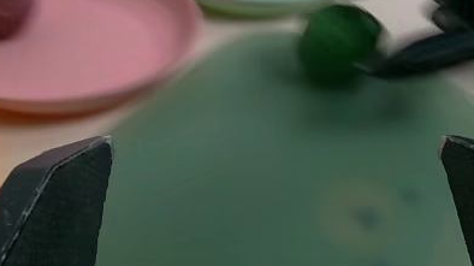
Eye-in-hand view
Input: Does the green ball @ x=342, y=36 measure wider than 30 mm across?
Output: Yes.
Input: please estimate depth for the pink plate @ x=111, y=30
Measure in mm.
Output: 378 mm.
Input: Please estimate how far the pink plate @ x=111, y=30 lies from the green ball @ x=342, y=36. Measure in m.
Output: 0.184 m.
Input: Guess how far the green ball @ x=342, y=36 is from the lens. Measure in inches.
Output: 11.8 in.
